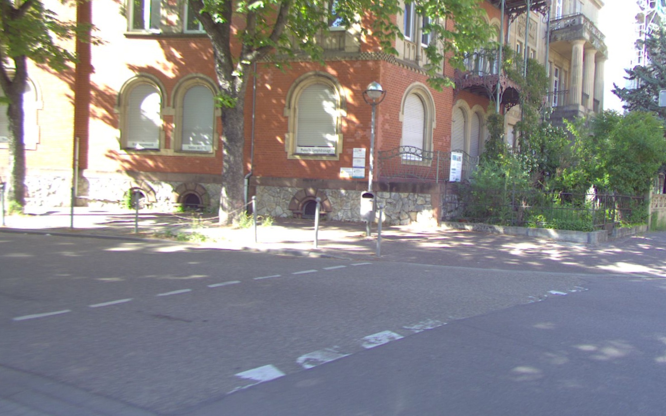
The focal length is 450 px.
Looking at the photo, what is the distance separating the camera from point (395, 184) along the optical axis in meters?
14.0

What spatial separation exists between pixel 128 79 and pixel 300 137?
665 centimetres

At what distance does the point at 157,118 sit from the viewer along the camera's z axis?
644 inches

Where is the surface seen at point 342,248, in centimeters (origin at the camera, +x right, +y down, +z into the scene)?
(21, 82, 960)

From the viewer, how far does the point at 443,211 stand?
13618 millimetres

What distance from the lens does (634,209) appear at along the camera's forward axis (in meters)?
15.0

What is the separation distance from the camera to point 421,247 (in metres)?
9.99

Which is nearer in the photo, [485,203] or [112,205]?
[485,203]

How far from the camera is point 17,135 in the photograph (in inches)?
641

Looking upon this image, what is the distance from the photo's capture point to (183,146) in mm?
16285

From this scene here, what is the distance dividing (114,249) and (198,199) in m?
7.79

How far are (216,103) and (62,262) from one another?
5.75 metres

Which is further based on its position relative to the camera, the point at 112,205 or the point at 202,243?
the point at 112,205

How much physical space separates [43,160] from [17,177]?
3253 millimetres

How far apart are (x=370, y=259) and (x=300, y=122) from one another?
7.70 meters

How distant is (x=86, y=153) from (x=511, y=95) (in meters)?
17.1

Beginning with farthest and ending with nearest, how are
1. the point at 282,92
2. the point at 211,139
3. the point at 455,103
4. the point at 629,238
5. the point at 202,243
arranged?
the point at 455,103
the point at 211,139
the point at 282,92
the point at 629,238
the point at 202,243

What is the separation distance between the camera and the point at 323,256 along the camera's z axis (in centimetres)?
882

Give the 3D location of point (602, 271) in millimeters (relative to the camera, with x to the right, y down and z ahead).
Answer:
(5075, 1156, 8327)

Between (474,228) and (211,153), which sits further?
(211,153)

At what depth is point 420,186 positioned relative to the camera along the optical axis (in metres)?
13.7

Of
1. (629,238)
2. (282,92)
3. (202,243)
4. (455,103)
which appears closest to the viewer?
(202,243)

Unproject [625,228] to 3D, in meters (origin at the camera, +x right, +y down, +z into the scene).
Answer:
(9.09, 0.60, 13.67)
